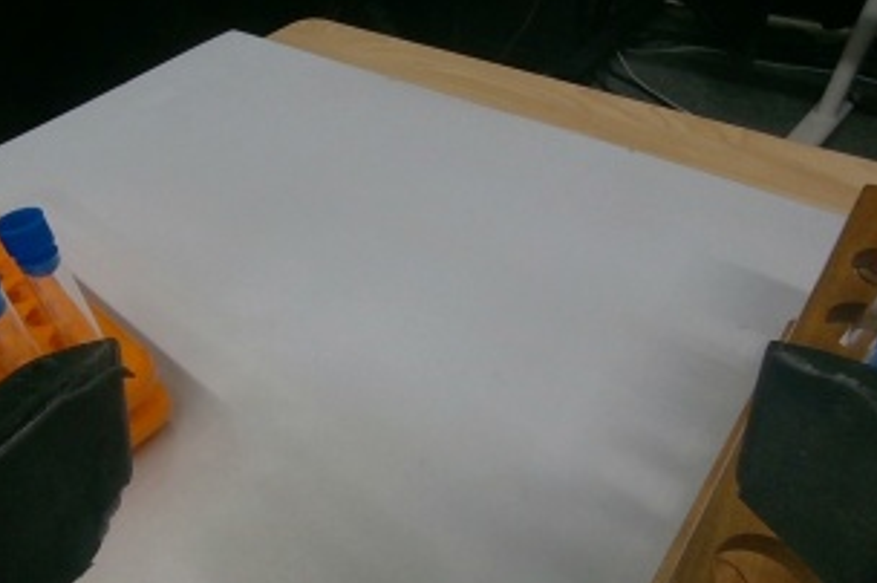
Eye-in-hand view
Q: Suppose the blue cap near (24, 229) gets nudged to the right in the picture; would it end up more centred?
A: yes
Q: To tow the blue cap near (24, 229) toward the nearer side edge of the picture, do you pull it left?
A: yes
